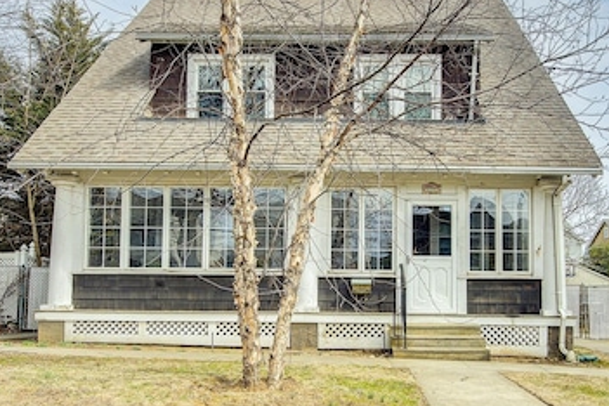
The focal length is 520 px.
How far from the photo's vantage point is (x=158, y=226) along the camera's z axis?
10.4 meters

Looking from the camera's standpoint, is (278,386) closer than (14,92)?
Yes

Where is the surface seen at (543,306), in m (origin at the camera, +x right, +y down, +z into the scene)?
(4.48, 1.92, 9.27)

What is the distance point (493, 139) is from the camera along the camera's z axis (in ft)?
32.0

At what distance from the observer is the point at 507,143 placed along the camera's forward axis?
9618 mm

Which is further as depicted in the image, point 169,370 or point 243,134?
point 169,370

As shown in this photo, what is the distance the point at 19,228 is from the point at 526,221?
1783cm

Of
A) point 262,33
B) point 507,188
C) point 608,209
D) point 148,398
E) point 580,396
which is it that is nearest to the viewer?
point 148,398

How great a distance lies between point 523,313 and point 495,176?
8.65 feet

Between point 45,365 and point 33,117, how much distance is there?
9832mm

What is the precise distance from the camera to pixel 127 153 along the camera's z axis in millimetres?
10159

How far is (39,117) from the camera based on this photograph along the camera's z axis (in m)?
15.9

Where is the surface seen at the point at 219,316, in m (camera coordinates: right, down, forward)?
(-1.60, 2.18, 9.89)

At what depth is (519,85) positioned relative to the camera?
878 cm

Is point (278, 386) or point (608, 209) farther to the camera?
point (608, 209)

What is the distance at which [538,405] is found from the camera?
5256 mm

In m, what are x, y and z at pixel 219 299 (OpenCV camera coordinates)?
(-1.62, 1.88, 10.05)

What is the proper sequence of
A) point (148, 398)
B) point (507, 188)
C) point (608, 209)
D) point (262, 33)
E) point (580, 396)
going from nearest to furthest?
point (148, 398) → point (580, 396) → point (262, 33) → point (507, 188) → point (608, 209)

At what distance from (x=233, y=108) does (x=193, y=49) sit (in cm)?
695

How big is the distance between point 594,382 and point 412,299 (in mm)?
3567

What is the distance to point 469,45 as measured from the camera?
10.5m

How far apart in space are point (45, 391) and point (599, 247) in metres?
36.9

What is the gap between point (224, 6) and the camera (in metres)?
4.94
